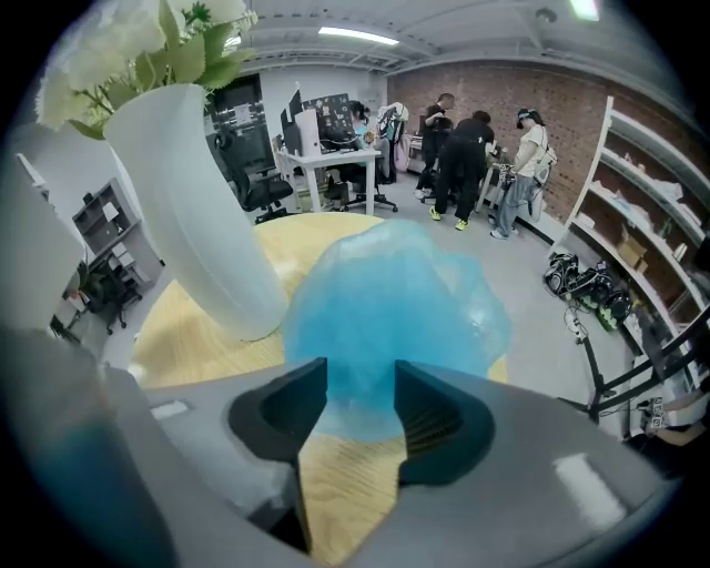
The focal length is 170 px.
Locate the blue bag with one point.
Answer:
(394, 305)

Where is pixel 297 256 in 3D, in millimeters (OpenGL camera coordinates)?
(-109, 40, -282)

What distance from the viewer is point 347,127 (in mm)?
892

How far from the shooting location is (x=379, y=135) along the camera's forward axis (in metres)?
1.398

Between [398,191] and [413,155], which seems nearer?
[398,191]

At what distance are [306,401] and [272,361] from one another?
0.106 meters

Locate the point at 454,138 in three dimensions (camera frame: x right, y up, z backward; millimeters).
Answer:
(819, 1236, -1080)

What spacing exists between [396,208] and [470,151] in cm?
102.6

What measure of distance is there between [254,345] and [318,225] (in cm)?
27.5

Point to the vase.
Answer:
[190,201]

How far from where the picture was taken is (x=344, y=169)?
1.513 metres

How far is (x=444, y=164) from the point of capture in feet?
4.322

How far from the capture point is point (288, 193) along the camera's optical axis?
1485 mm

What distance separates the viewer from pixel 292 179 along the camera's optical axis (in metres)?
1.824

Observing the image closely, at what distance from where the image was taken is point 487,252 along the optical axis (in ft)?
4.685

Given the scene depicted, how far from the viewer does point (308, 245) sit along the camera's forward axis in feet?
0.996

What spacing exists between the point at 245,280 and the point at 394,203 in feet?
7.585

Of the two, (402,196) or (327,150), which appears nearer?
(327,150)

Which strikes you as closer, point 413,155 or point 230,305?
point 230,305
